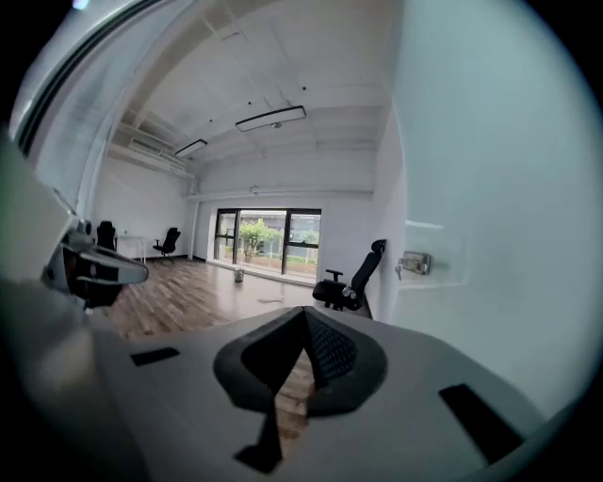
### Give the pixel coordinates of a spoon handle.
Not in frame

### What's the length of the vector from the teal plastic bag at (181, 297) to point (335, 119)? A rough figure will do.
Not found

